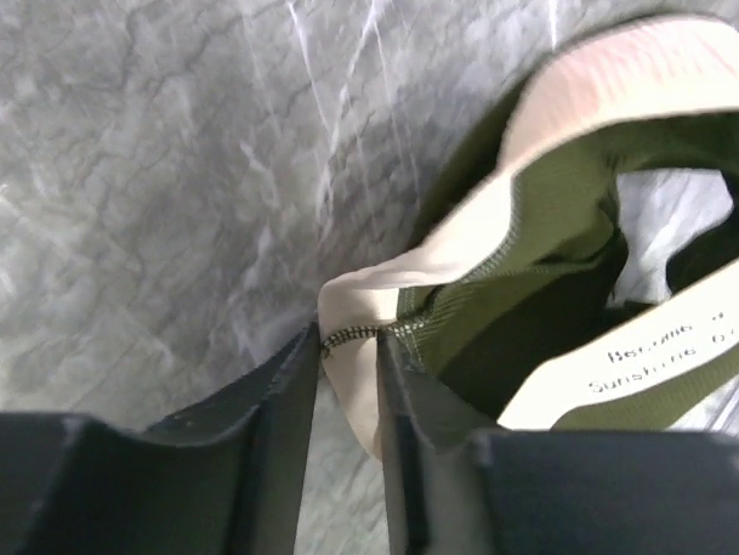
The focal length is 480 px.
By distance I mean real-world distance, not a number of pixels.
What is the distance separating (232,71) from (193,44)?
0.036 feet

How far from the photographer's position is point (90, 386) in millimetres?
122

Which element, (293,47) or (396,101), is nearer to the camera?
(293,47)

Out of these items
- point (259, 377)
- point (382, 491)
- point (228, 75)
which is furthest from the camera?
point (382, 491)

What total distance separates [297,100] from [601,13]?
0.463ft

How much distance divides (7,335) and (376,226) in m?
0.105

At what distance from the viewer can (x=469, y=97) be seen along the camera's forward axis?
167mm

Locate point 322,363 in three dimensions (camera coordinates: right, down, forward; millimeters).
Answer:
(-15, 28, 155)

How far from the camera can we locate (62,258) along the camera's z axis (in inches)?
4.45

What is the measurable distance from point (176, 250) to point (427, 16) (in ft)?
0.351

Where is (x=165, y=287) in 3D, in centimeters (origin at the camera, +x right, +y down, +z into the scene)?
(-5.5, 0.3, 12.7)

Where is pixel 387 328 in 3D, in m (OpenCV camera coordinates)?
(0.006, 0.016, 0.149)

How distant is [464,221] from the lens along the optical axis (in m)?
0.124

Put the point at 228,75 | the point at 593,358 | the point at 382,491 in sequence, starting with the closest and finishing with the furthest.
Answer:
the point at 228,75 < the point at 593,358 < the point at 382,491

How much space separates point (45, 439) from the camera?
0.036 metres

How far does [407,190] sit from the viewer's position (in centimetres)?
16.1

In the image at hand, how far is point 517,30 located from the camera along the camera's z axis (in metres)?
0.173

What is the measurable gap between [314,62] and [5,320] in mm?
104

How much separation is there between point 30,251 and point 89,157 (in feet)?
0.086

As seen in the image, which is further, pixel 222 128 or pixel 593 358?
pixel 593 358

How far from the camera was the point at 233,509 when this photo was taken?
0.253 feet

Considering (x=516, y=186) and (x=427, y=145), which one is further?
(x=427, y=145)

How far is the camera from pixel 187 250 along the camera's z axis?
0.420 ft
